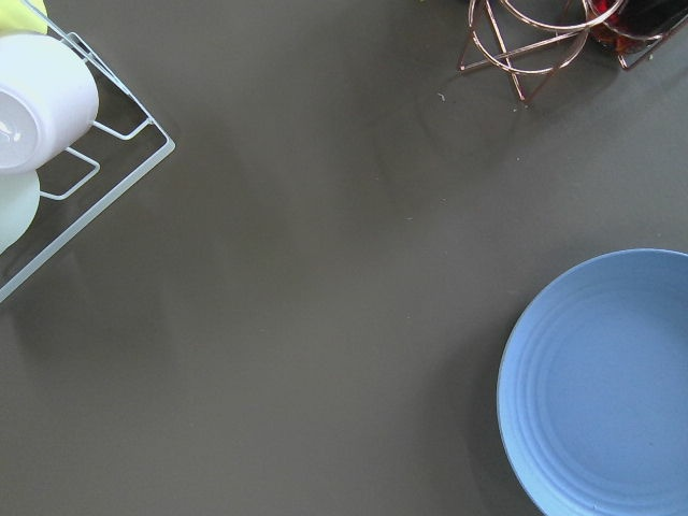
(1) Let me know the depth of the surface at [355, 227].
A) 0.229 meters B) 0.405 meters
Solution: B) 0.405 meters
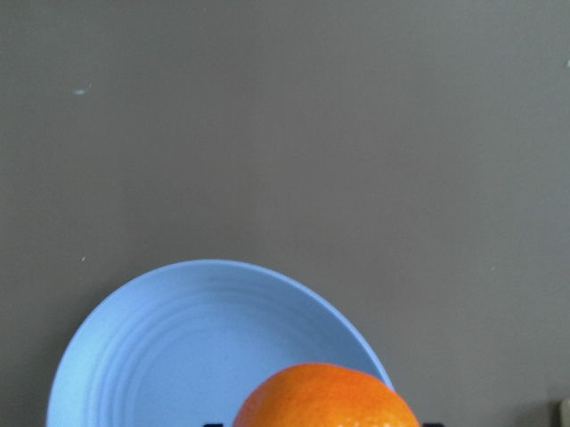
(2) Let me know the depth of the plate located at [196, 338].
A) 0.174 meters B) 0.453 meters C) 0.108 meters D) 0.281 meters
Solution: D) 0.281 meters
